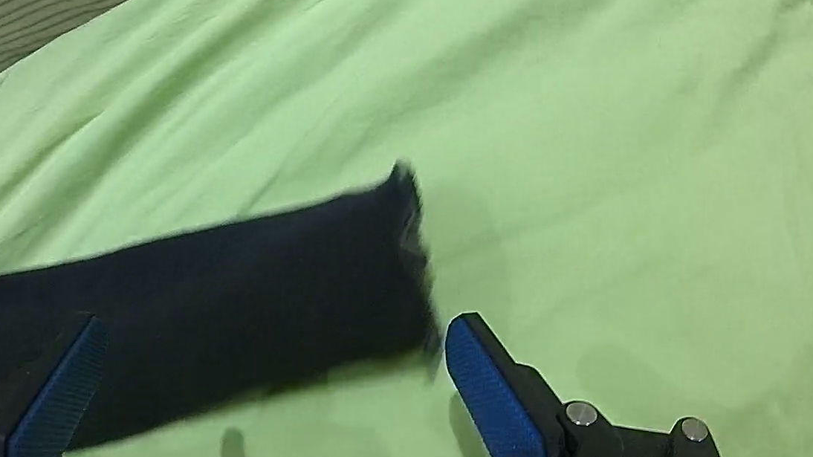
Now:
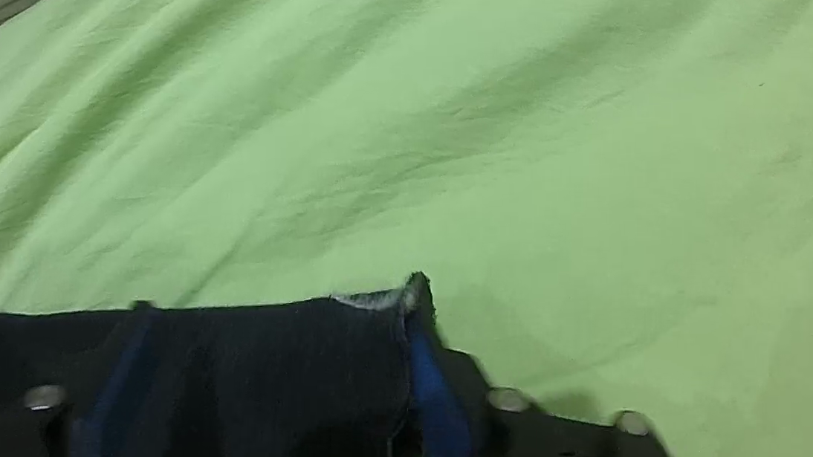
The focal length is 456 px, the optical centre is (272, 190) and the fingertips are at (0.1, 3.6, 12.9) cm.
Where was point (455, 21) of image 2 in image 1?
[420, 23]
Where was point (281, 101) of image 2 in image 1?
[300, 81]
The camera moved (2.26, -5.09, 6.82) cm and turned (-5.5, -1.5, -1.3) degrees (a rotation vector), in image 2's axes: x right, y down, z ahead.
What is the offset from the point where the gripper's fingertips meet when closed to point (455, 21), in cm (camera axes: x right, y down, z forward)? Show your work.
Match in image 1: (420, 23)
Lens distortion: too large to triangulate
Depth by eye: about 14.9 cm
Right of the camera: about 6.7 cm
Down from the camera: about -6.2 cm
Offset = (right, down, depth) - fingertips = (6.7, -6.2, 14.9) - (0.1, 3.6, 12.9) = (6.6, -9.8, 2.0) cm
Would closing now pinch that exact spot? no
